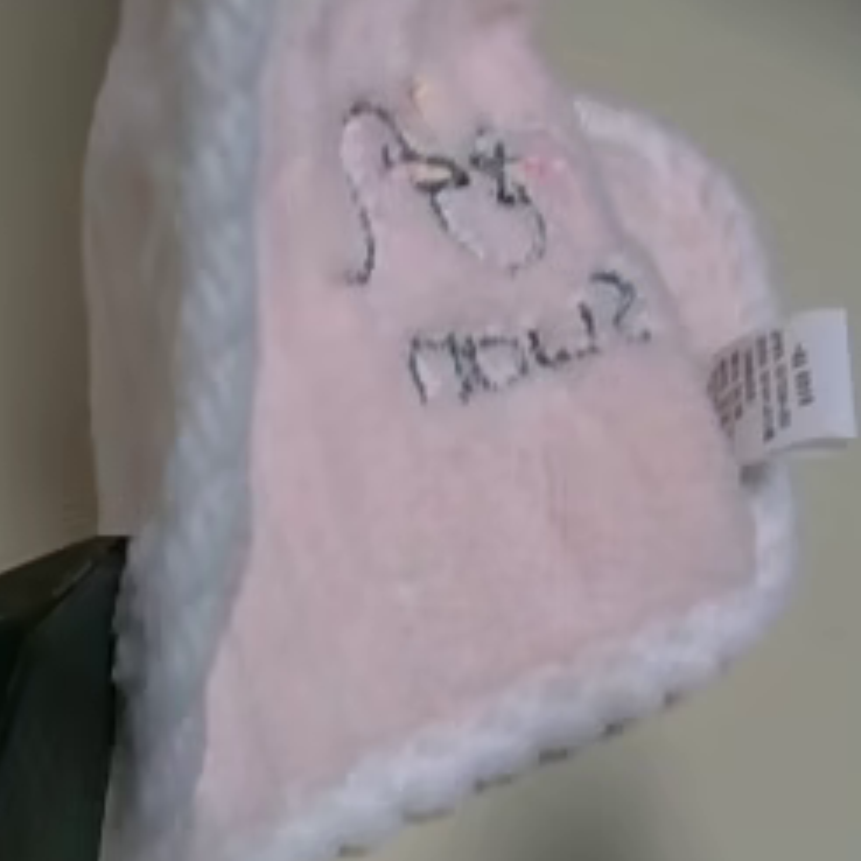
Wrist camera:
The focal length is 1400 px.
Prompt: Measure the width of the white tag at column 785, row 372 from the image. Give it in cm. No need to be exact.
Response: about 2cm

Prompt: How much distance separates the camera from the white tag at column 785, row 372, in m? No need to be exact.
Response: about 0.21m

